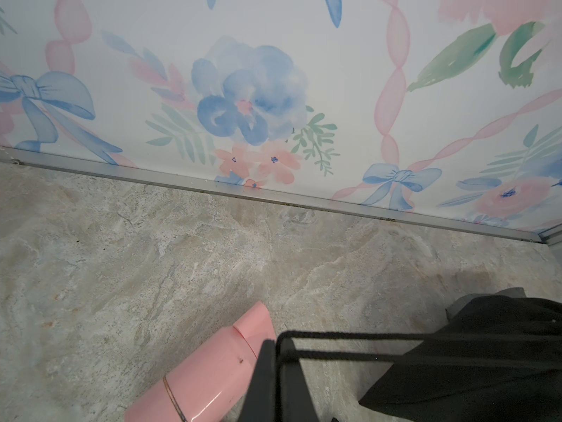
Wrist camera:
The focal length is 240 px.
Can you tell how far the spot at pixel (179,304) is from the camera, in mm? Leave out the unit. 304
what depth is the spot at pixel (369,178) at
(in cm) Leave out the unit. 44.5
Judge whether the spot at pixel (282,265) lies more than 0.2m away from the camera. yes
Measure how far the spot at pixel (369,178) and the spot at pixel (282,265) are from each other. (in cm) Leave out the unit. 22.6
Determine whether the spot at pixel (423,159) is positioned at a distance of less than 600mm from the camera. yes
